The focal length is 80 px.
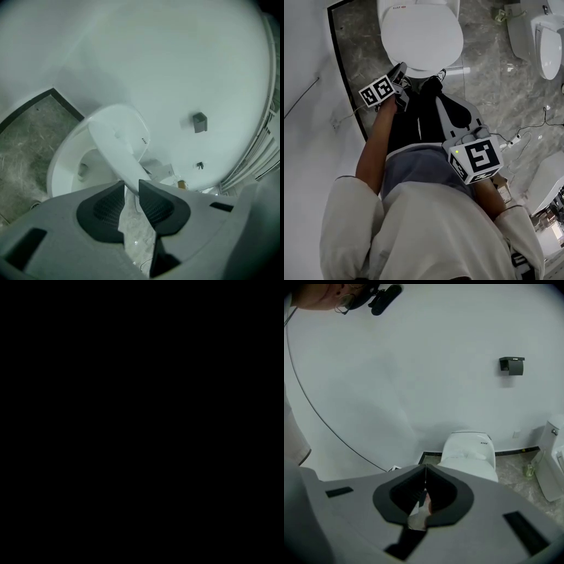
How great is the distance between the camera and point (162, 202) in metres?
0.068

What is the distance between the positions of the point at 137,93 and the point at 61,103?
737mm

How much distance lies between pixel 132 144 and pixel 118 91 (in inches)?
16.74

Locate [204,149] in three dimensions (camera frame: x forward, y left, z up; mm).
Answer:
(1138, -1004, -154)

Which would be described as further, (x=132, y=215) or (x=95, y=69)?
(x=132, y=215)

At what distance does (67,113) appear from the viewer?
2.033ft

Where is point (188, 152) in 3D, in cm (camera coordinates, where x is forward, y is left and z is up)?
(115.6, -73.1, -18.0)

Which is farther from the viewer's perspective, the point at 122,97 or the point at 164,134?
the point at 164,134

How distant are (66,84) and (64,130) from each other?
1.365ft

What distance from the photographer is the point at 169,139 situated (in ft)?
3.149

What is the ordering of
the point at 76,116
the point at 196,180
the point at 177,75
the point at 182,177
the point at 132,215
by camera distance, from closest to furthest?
the point at 177,75
the point at 76,116
the point at 132,215
the point at 182,177
the point at 196,180

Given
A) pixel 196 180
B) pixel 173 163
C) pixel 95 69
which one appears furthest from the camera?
pixel 196 180

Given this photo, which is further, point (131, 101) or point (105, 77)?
point (131, 101)

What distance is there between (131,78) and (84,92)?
41.2 cm

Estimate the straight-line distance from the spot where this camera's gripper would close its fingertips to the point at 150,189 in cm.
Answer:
3.1

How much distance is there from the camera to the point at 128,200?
92.3 cm

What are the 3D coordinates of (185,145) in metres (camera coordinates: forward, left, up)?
(1.043, -0.606, -0.068)

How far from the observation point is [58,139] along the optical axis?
48.5 centimetres

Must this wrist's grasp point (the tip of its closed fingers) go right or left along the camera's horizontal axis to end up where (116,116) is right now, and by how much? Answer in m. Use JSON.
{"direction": "left", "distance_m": 0.118}

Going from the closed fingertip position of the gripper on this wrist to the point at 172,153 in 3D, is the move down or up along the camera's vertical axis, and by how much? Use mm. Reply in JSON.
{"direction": "down", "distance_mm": 137}

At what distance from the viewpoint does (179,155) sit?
1205mm

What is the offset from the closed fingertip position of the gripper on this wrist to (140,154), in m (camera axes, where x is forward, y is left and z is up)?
(0.450, -0.008, -0.041)

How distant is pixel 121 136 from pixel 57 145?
1.761 feet

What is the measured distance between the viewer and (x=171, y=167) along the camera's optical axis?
1027 millimetres

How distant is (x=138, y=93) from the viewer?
1.972 ft

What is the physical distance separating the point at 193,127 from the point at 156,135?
42.7 centimetres

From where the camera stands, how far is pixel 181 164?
1.388m
